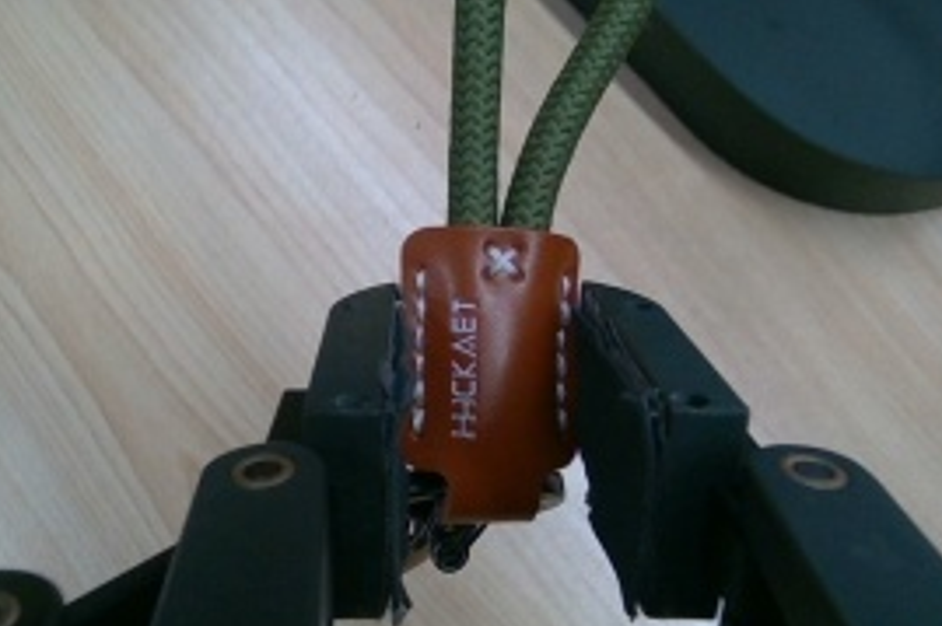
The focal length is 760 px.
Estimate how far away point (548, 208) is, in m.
0.110
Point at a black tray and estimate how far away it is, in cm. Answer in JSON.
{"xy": [898, 33], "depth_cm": 25.6}
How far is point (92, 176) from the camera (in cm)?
23.0
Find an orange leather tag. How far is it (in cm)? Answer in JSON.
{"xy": [485, 278], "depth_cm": 9.7}
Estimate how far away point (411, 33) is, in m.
0.248
